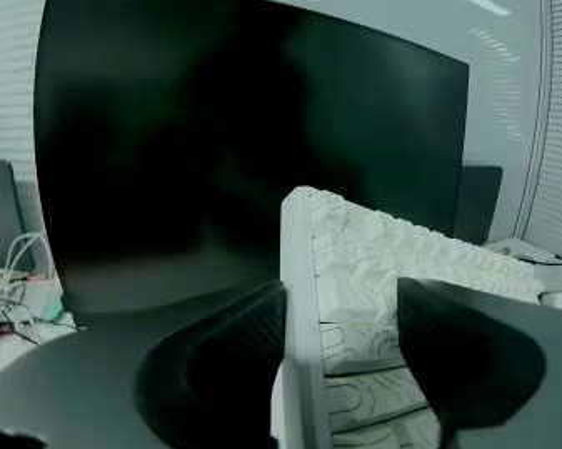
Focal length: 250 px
[request] Tell me how far into the scene the point at (317,52) sits, measured from the camera. (in meters)
[reply] 0.247 m.
[request] Find the distance between the point at (154,104) and the camera. (in meters)
[reply] 0.226 m.
[request] What distance is the point at (391,60) from the camera at? (in meters)
[reply] 0.276 m.
[request] What's the camera depth reading for the point at (296,37)? (in meters)
[reply] 0.235 m.
[request] Determine the additional camera distance of the point at (202,277) over the point at (215,45). (in meters)
[reply] 0.089 m.
[request] Length of the straight line joining the point at (202,277) and the point at (154,104)? (in meters)
[reply] 0.195 m.
[request] what's the real distance the point at (391,60) to the point at (317,52)
(in meters)
[reply] 0.119 m.
[request] How far from the camera would you say the point at (367,104) is? (in meters)
[reply] 0.290 m.
